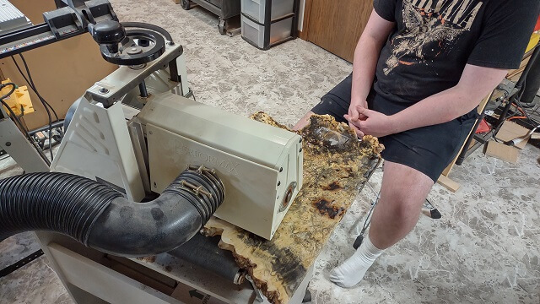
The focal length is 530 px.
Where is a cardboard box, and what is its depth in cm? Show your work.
Location: (512, 133)
Opposite edges: (499, 130), (528, 138)
Size in pixels = sqrt((528 - 499)^2 + (138 - 130)^2) = 30 px
Physical size ≈ 14.6 cm
Distance from the camera = focal length * physical size / size in pixels = 530 * 14.6 / 30 = 257.9 cm
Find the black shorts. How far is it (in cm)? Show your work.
Location: (411, 141)
Opposite edges: (321, 99), (456, 153)
Size in pixels = sqrt((456 - 321)^2 + (153 - 99)^2) = 145 px
Physical size ≈ 44.0 cm
Distance from the camera = focal length * physical size / size in pixels = 530 * 44.0 / 145 = 160.8 cm
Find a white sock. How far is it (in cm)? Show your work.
Location: (355, 265)
Opposite edges: (337, 284), (375, 247)
Size in pixels = sqrt((375 - 337)^2 + (284 - 247)^2) = 53 px
Physical size ≈ 18.2 cm
Distance from the camera = focal length * physical size / size in pixels = 530 * 18.2 / 53 = 182.0 cm
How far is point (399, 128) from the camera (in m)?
1.60
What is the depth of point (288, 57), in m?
3.02
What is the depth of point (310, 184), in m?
1.39
